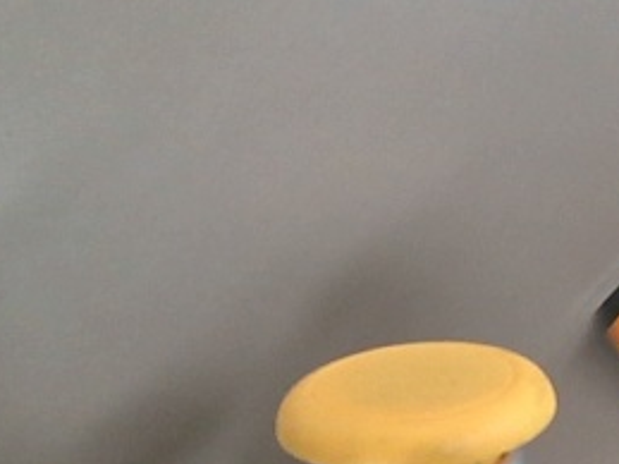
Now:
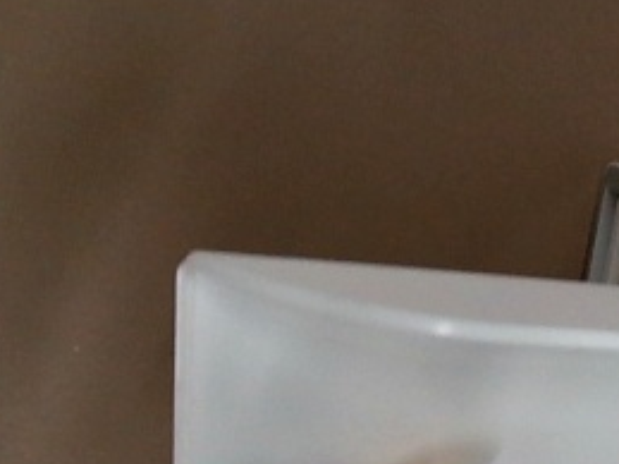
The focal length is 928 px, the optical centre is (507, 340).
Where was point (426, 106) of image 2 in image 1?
hidden
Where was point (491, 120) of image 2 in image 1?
hidden
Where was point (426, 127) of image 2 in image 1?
hidden
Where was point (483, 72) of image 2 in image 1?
hidden
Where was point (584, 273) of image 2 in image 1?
out of view
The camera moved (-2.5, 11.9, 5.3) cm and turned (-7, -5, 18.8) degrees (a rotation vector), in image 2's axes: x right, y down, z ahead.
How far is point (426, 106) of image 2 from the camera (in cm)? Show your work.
Same point in image 1: hidden, so can't triangulate
Depth by eye: about 48.1 cm
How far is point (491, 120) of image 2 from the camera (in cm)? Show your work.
Same point in image 1: hidden, so can't triangulate
Depth by eye: about 49.0 cm
